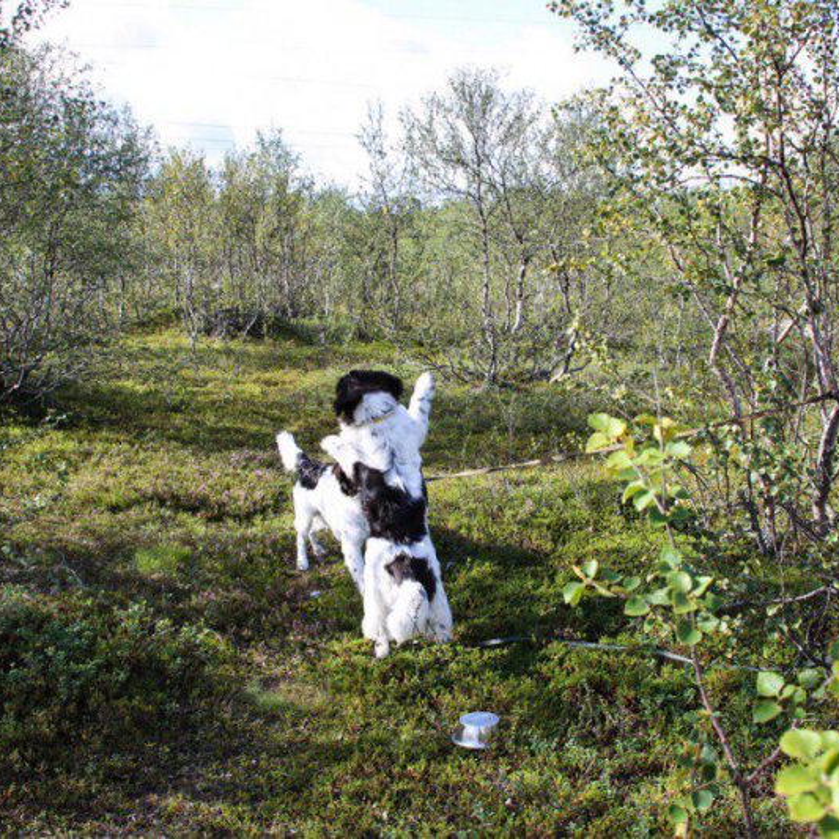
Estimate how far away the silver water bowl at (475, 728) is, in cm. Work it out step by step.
Endpoints: (454, 730), (495, 730)
Actual span: about 28.9 cm
Span in the image = 495 - 454 = 41 px
Focal length: about 720 px
Distance from the camera = focal length * actual span / span in the image = 720 * 28.9 / 41 = 507.5 cm
